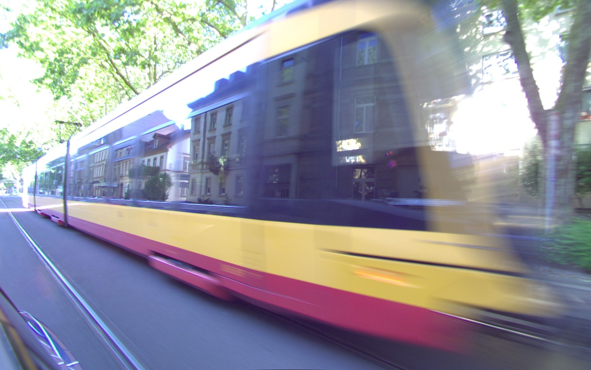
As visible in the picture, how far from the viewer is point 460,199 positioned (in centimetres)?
189

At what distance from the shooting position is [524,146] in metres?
1.76

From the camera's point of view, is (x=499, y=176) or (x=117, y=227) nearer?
(x=499, y=176)

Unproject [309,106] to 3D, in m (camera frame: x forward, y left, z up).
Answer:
(2.55, -0.16, 0.62)

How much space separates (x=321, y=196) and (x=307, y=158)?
1.06 ft

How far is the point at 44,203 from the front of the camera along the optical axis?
1489 cm

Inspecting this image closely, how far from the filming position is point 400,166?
6.88ft

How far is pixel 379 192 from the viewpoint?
7.25 ft

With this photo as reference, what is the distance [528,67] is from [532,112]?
0.30 metres

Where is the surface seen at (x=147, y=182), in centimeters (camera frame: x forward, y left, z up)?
(504, 235, 2)

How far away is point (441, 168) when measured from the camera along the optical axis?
1987 mm

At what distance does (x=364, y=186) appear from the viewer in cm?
227

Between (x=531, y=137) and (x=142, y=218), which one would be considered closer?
(x=531, y=137)

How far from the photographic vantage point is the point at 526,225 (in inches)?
67.2

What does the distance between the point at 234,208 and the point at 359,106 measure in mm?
1637

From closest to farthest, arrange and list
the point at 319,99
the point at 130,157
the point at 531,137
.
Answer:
the point at 531,137
the point at 319,99
the point at 130,157

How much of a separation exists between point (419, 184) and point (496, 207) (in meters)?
0.45

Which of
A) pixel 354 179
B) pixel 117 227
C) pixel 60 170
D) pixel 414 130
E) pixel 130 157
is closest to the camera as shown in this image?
pixel 414 130

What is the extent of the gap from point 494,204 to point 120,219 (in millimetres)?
6344

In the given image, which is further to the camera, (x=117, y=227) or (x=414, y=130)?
(x=117, y=227)

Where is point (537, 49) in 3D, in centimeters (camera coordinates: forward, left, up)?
(177, -142, 75)

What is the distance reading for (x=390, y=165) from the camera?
2.30 m

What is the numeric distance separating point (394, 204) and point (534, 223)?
2.51 feet
